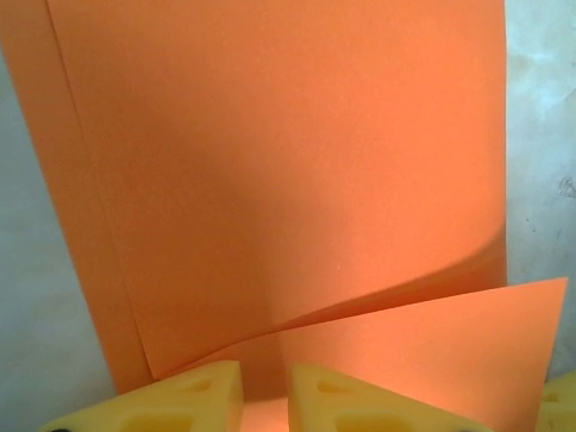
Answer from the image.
Question: Estimate the camera's range to the surface at (x=87, y=105).
Answer: around 67 mm

Question: Compare the depth of the surface at (x=531, y=181) and the surface at (x=433, y=158); which is closer to the camera?
Answer: the surface at (x=433, y=158)

Question: Which is closer to the camera if you compare the surface at (x=99, y=99) and the surface at (x=384, y=337)?
Answer: the surface at (x=99, y=99)

